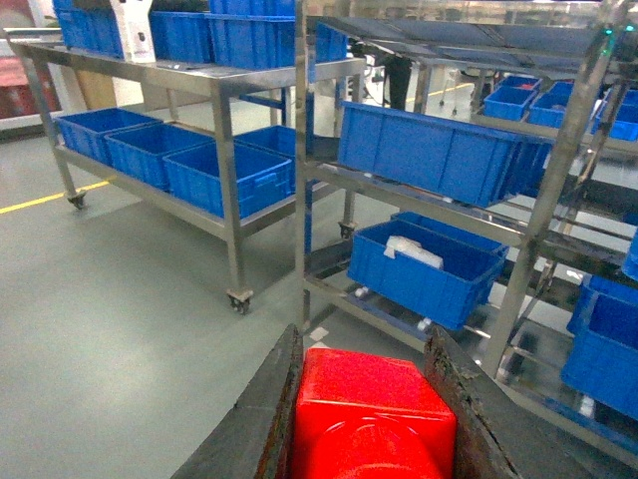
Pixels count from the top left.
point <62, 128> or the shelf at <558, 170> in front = shelf at <558, 170>
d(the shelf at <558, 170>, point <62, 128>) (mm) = 2287
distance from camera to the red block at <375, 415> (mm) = 78
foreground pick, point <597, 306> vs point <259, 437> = point <259, 437>
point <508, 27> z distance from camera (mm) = 763
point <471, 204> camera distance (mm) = 959
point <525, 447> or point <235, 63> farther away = point <235, 63>
